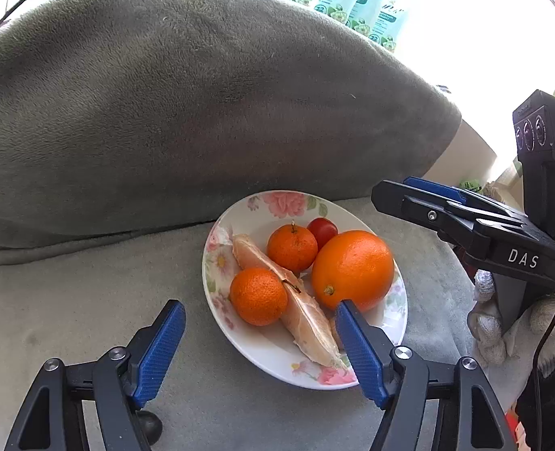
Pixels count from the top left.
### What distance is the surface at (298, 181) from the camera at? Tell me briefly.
Estimated at 246 millimetres.

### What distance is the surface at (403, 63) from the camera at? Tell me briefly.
Estimated at 186 millimetres.

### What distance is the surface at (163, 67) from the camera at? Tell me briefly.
Estimated at 95 millimetres.

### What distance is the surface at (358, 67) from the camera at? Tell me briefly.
Estimated at 162 millimetres.

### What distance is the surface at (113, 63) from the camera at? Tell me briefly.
Estimated at 79 millimetres.

